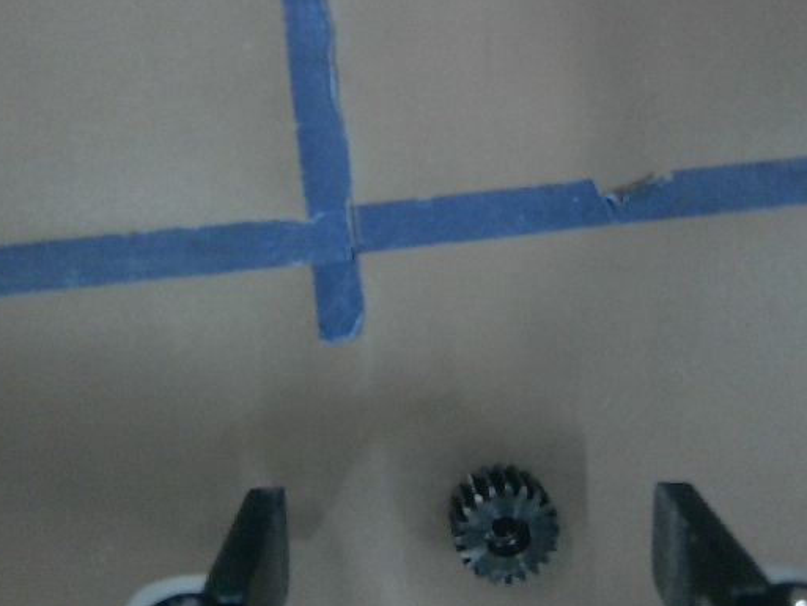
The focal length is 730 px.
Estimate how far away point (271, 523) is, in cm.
13.4
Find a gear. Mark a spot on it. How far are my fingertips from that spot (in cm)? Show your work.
Where the fingertips would meet: pixel (466, 511), depth ≈ 16.0 cm
Gear: pixel (502, 515), depth ≈ 15.1 cm
Forward = object depth − fingertip depth = 15.1 − 16.0 = -0.9 cm
Right of the fingertips ≈ 0.7 cm
Down from the fingertips ≈ -0.2 cm
Total distance = √(forward² + right² + down²) = √((-0.9)² + 0.7² + (-0.2)²) = 1.2 cm
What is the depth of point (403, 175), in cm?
14.9
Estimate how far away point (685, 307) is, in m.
0.156
